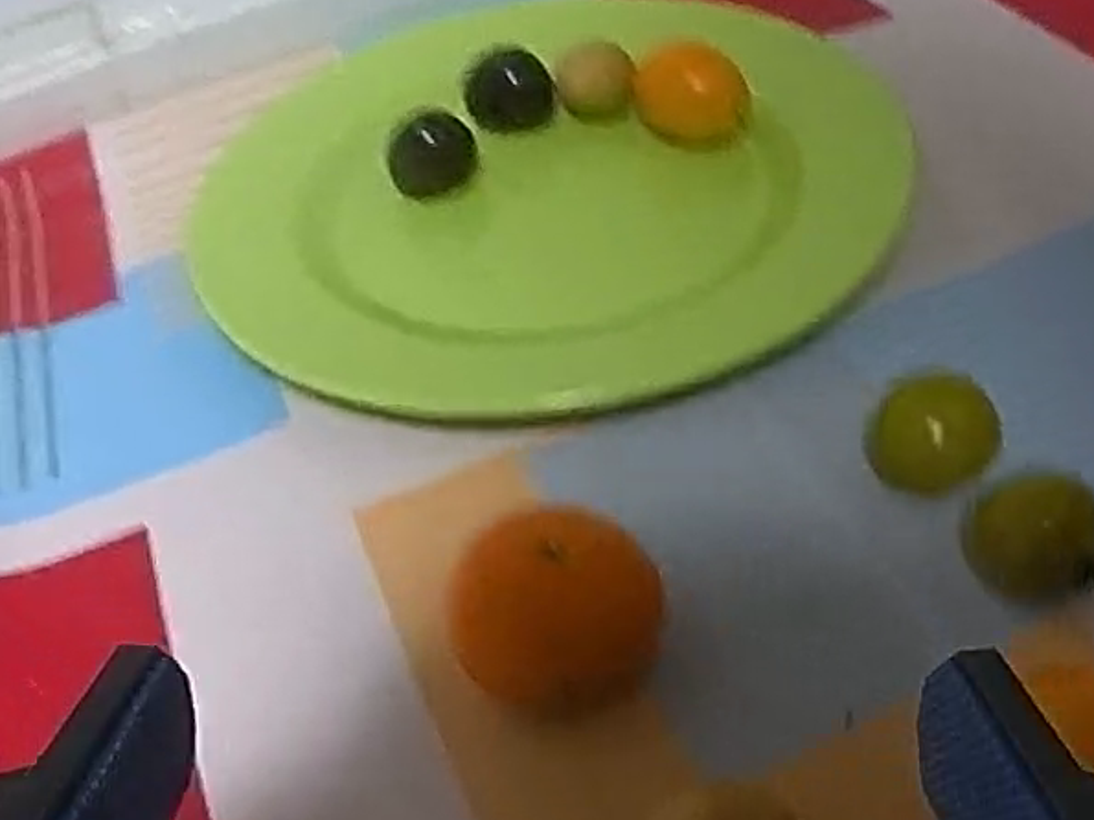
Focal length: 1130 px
1. need width of the orange located at (550,605)
1.6 in
2. Is the dark round fruit located at (510,91) nearer to the camera than the orange located at (550,605), or the other way round?
The orange
3. I want to know how far the green plate is from the camera.
12.4 in
4. how far apart the green plate located at (602,265) and the dark round fruit located at (510,91)
3.2 in
